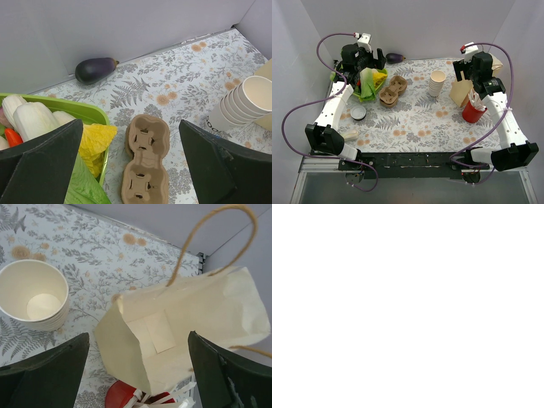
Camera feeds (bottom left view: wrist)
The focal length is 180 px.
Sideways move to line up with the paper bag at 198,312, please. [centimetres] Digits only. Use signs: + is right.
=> +12.6
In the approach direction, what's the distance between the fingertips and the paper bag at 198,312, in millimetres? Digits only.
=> 166
